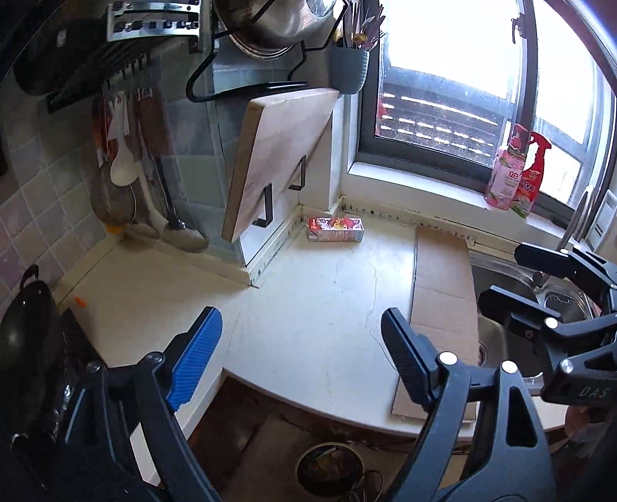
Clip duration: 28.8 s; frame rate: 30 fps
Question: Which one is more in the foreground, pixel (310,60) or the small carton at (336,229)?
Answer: pixel (310,60)

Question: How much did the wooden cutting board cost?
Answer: Can't tell from the photo

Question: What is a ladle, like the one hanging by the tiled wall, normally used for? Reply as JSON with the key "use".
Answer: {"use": "scooping and serving soup or other liquids"}

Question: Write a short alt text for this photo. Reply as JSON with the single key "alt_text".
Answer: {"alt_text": "A kitchen corner with a pale countertop, hanging utensils, a sink and a window, seen between dark gripper arms"}

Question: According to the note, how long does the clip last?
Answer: 28.8 s

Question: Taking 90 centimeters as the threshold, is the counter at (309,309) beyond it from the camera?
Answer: no

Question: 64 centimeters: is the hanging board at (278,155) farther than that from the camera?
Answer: no

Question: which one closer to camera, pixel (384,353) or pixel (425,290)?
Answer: pixel (384,353)

